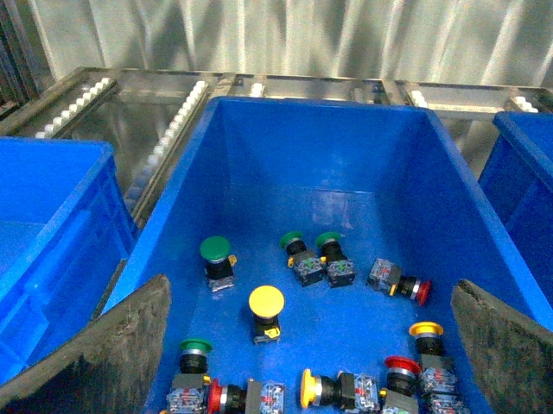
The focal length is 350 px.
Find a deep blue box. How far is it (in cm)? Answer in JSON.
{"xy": [377, 174], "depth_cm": 63.9}
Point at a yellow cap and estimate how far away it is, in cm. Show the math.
Pixel: (265, 299)
Edge pixels: (249, 301), (283, 301)
Size in pixels = 283 - 249 = 34 px
Actual size ≈ 3.9 cm
Depth = focal length · actual size / size in pixels = 350 · 3.9 / 34 = 40.1 cm
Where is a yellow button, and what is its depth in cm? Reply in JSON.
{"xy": [308, 394], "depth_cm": 35.8}
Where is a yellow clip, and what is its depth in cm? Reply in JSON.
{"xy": [273, 332], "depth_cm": 40.6}
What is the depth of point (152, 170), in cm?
63.8
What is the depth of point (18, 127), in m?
0.805
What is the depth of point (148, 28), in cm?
96.1
